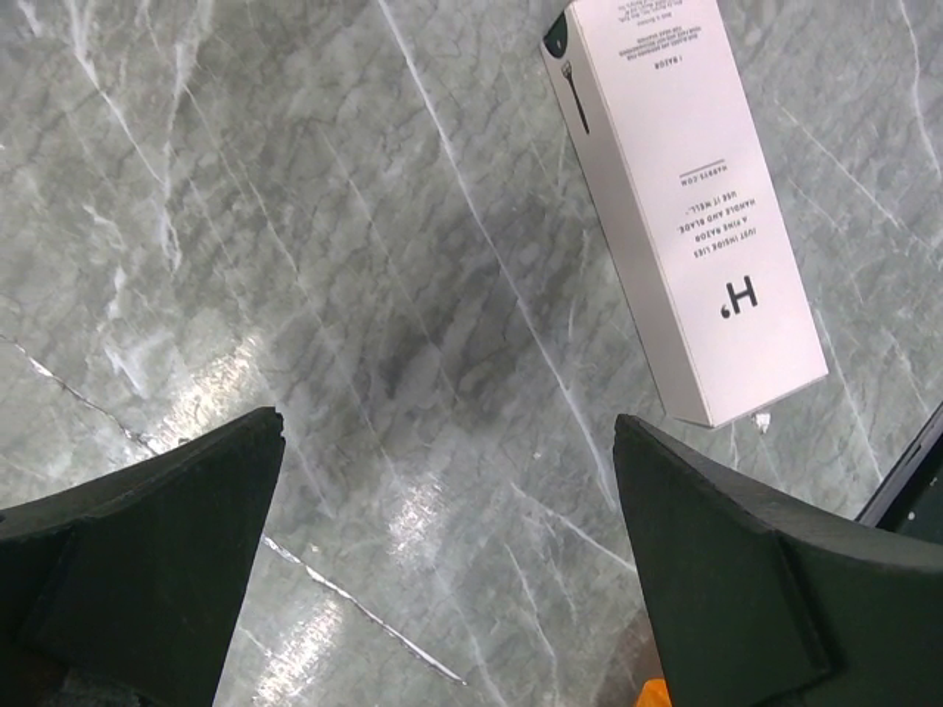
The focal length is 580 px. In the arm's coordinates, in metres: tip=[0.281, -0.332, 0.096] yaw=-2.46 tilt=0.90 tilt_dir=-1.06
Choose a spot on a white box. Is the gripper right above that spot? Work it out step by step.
White box: at (643, 69)
Going straight down, the gripper lands at: (412, 402)
Error right in the image ≈ 0.078 m
Error up in the image ≈ 0.123 m
Image right, in the arm's axes = (cos(yaw), sin(yaw)) = (cos(-2.46), sin(-2.46)) = (-0.777, -0.630)
Image up, in the arm's axes = (-sin(yaw), cos(yaw)) = (0.630, -0.777)
Move = error right × image right + error up × image up = 0.078 × (-0.777, -0.630) + 0.123 × (0.630, -0.777) = (0.017, -0.145) m
New position = tip + move = (0.281, -0.332) + (0.017, -0.145) = (0.298, -0.477) m
Distance to move = √(0.017² + (-0.145)²) = 0.146 m
Lined up (within 0.02 m)? 0.146 ≥ 0.02, so no
